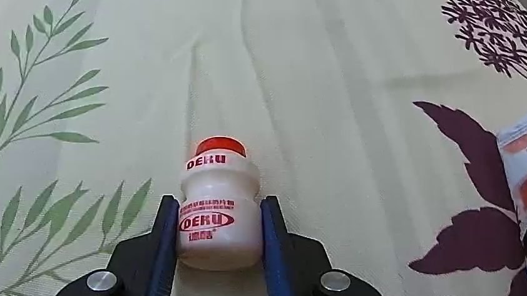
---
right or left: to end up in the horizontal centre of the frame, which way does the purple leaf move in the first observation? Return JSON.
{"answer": "left"}
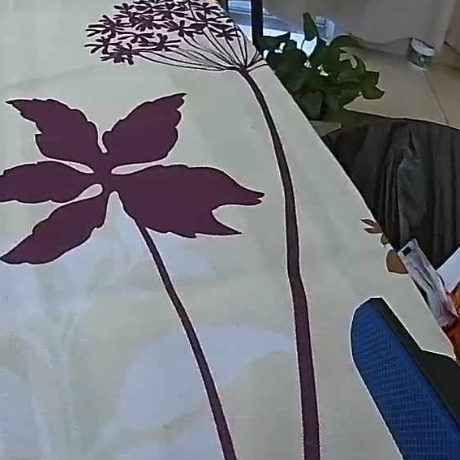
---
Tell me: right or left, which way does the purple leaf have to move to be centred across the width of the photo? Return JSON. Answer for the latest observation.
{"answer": "right"}
